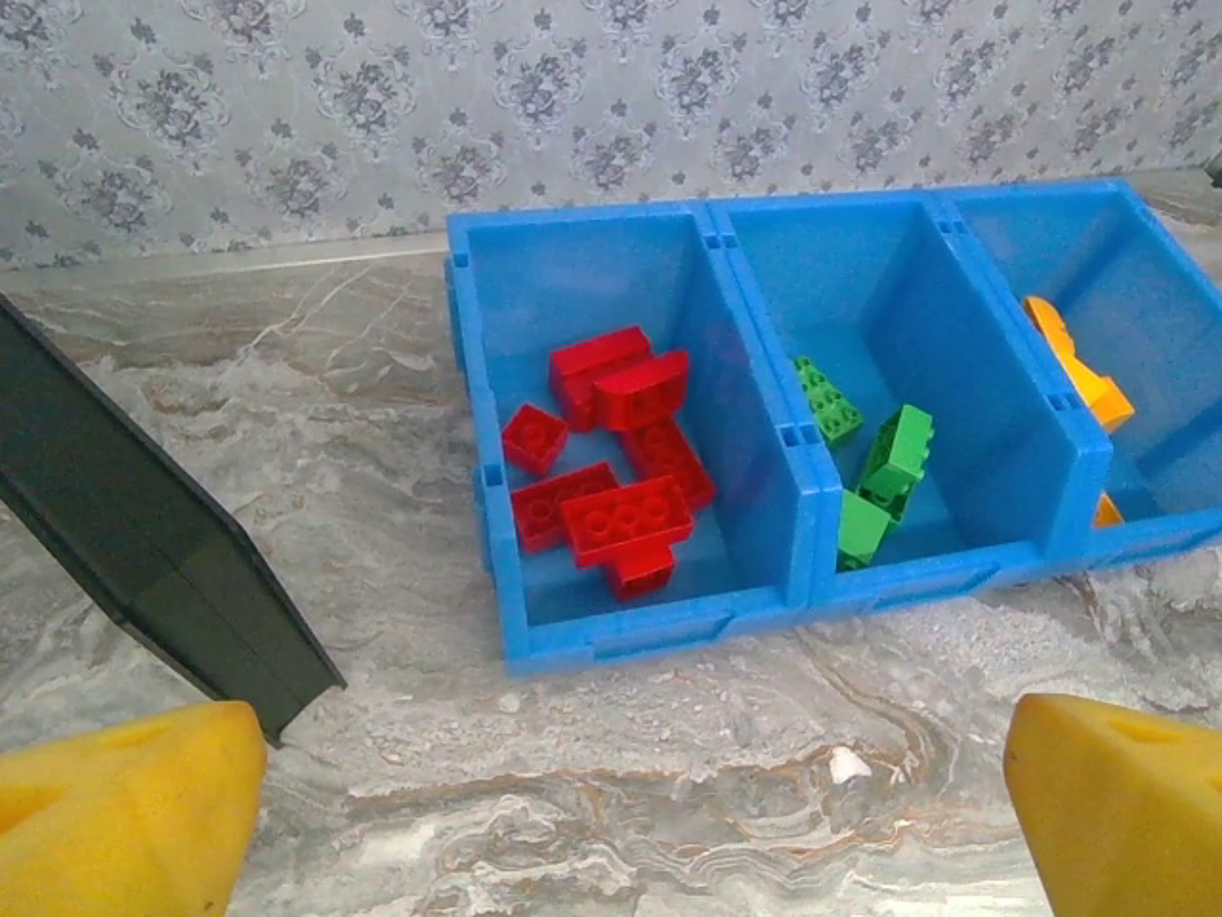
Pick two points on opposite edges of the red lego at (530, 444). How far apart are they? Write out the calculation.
Physical size ~ 3.6 cm
Edge pixels: (520, 465), (546, 413)
Size in the image = sqrt((546 - 520)**2 + (465 - 413)**2) = 58 px
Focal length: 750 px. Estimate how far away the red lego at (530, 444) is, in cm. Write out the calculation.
Distance = focal length * physical size / size in the image = 750 * 3.6 / 58 = 46.6 cm
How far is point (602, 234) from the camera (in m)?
0.44
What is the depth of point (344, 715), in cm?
37.7
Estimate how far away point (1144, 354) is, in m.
0.50
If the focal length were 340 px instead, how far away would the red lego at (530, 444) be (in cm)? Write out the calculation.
Distance = focal length * physical size / size in the image = 340 * 3.6 / 58 = 21.1 cm
